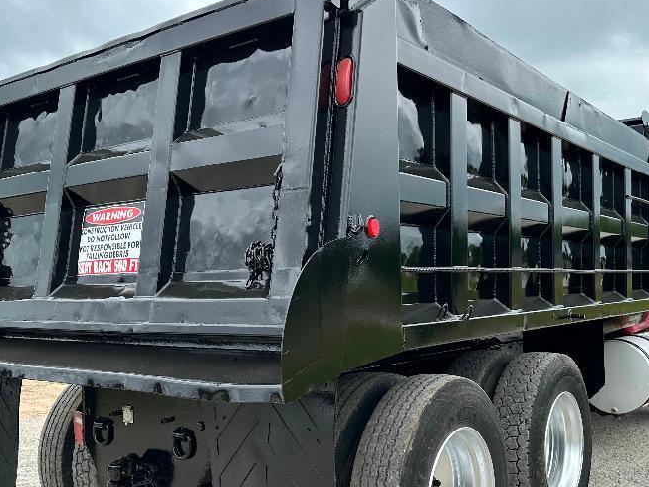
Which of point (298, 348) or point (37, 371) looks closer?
point (298, 348)

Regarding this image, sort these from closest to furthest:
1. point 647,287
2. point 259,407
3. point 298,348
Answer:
point 298,348 → point 259,407 → point 647,287

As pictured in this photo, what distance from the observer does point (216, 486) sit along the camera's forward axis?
275 cm

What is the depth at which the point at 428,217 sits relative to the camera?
3.14m

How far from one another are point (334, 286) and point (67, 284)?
1716 millimetres

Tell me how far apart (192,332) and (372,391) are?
800 millimetres

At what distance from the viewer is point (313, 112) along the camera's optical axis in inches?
104

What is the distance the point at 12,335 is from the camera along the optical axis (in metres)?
3.59

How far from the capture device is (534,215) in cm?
406

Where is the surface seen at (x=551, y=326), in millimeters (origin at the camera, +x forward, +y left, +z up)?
(4261, -1466, -534)

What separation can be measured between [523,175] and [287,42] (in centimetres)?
184

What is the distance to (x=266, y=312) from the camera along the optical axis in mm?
2580

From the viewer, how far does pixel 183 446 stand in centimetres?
298

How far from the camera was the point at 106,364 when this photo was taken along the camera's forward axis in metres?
2.79

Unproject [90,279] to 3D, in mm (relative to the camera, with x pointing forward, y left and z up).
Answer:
(3349, 1171, -182)

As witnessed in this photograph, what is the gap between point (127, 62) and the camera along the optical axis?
11.0ft

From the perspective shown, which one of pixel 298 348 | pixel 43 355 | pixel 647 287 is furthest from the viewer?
pixel 647 287

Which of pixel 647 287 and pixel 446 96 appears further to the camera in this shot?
pixel 647 287

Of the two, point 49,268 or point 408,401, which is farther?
point 49,268

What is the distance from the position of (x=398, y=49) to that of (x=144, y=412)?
2066mm

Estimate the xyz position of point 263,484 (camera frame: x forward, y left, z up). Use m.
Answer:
(2.59, 0.24, -0.96)

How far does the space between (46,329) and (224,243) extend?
110cm

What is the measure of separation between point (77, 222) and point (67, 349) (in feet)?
2.29
